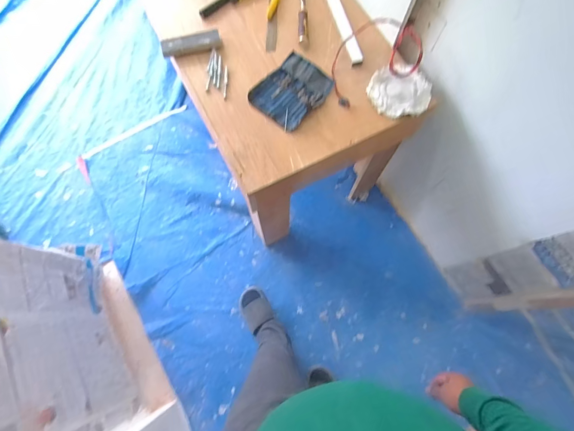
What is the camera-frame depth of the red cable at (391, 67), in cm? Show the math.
Opposite edges: (333, 84), (420, 38)
Actual size across the view ≈ 28.2 cm
Size in pixels = √((420 - 333)² + (84 - 38)²) = 98 px
Focal length ≈ 320 px
Distance from the camera = focal length × actual size / size in pixels = 320 × 28.2 / 98 = 92.1 cm
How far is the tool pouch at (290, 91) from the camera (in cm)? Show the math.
Opposite edges: (265, 115), (317, 67)
Actual size across the view ≈ 20.4 cm
Size in pixels = √((317 - 265)² + (115 - 67)²) = 71 px
Distance from the camera = focal length × actual size / size in pixels = 320 × 20.4 / 71 = 91.9 cm
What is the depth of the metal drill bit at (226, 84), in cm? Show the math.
Opposite edges: (226, 65), (225, 99)
Actual size across the view ≈ 9.9 cm
Size in pixels = √((226 - 225)² + (99 - 65)²) = 34 px
Distance from the camera = focal length × actual size / size in pixels = 320 × 9.9 / 34 = 93.2 cm
